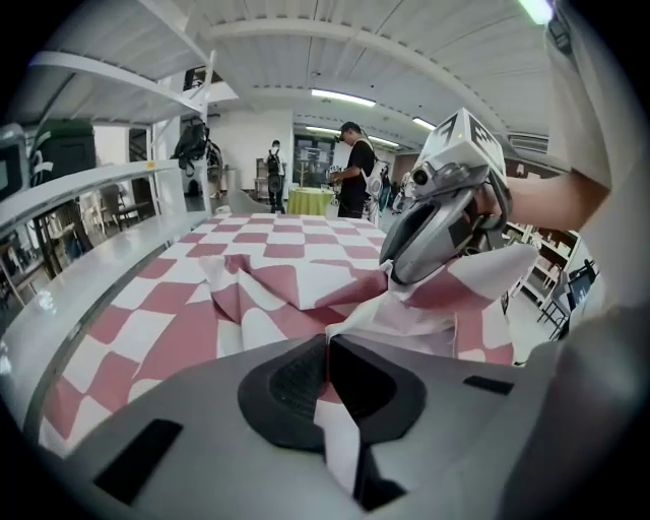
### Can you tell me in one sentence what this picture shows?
A wide-angle view from a gripper shows a red-and-white checkered cloth being handled on a table, with another handheld gripper on the right and people standing in the room behind.

### Tell me how far into the scene pixel <408, 277> sits, measured from the camera. (in centimeters)
11.1 centimetres

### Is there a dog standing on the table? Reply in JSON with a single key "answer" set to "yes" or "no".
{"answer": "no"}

### Is pixel <224, 179> in front of the tablecloth at <254, 296>, as seen from the camera? True or false?
False

### Is pixel <442, 218> more than 5.8 centimetres from where the picture was taken? True or false?
True

